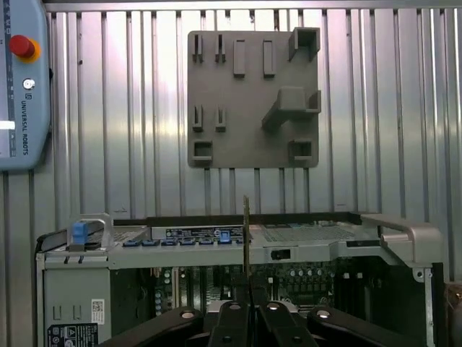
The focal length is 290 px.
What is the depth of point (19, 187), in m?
0.447
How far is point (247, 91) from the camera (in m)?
0.452
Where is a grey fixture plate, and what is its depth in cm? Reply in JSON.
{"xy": [249, 77], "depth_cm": 45.2}
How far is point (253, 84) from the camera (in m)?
0.452
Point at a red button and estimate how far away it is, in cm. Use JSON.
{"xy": [22, 47], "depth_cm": 39.9}
